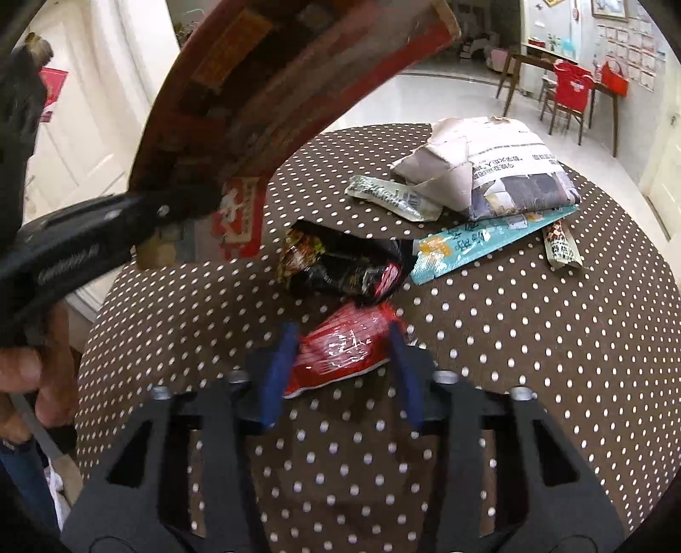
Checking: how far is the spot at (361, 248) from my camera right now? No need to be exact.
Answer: 14 centimeters.
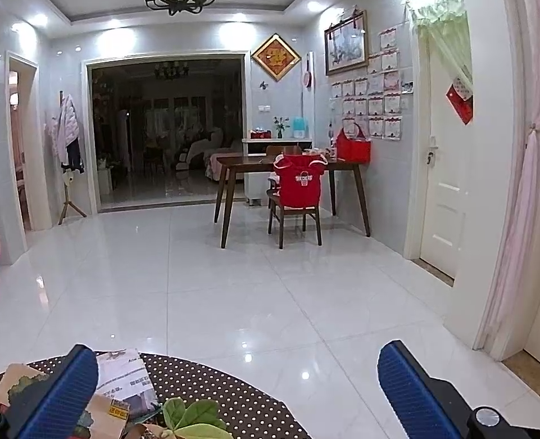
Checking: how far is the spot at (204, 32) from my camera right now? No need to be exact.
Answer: 420 centimeters.
